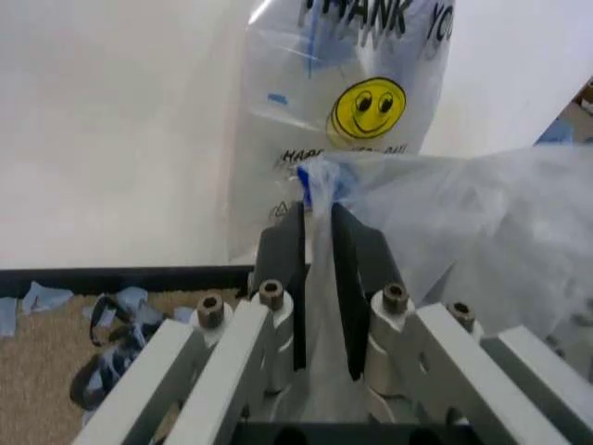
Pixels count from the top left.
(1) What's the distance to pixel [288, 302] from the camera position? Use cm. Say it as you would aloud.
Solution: nine centimetres
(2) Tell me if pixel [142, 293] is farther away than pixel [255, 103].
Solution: yes
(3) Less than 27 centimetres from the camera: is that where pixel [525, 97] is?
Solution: no
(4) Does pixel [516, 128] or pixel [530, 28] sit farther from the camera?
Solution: pixel [516, 128]
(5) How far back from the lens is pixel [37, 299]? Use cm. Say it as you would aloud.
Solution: forty-four centimetres
